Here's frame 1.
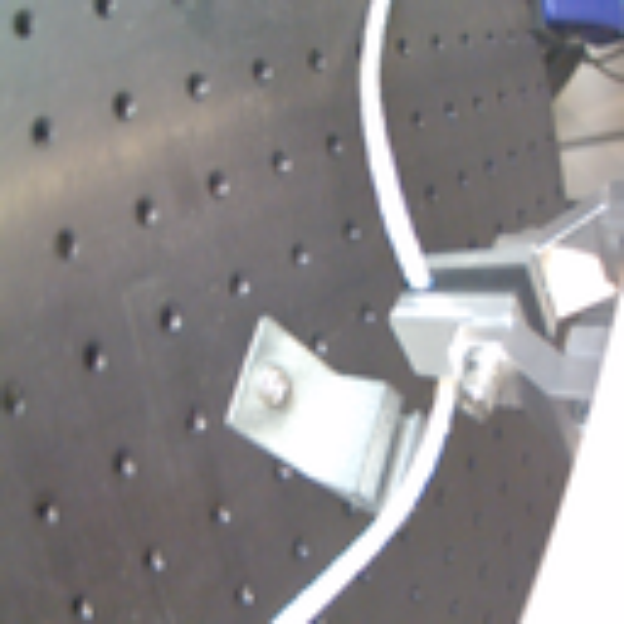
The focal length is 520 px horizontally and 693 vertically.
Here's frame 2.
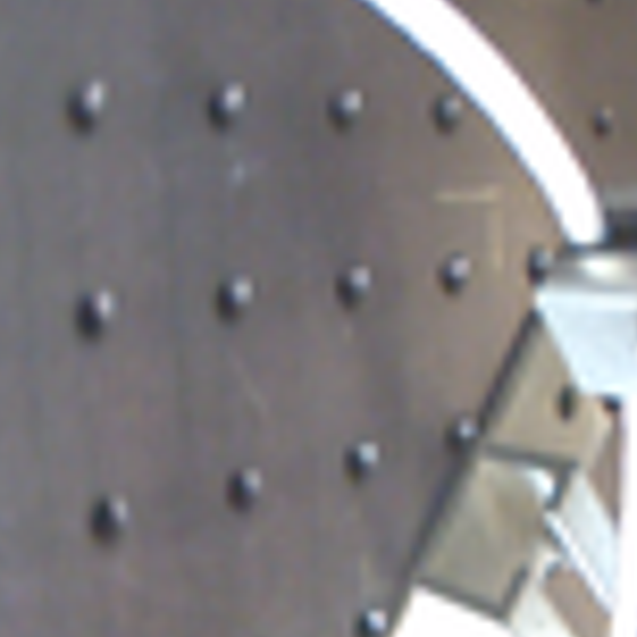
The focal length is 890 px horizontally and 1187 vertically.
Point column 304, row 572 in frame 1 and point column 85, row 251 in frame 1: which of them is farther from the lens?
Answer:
Point column 304, row 572 in frame 1.
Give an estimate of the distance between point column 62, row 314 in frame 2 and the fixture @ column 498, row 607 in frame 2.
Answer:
0.083 metres.
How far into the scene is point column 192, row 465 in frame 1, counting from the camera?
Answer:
0.155 metres.
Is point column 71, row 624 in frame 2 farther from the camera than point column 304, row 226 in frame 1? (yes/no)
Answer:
No.
